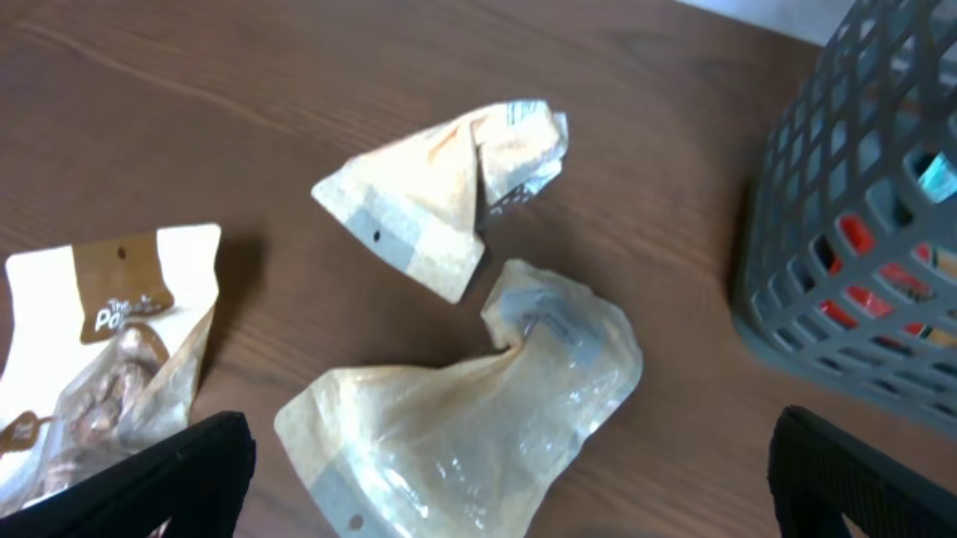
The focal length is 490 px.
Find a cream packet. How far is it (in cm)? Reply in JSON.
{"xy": [429, 450], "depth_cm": 26.1}
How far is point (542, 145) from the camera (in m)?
0.381
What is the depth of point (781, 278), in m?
0.285
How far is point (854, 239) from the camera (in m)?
0.232
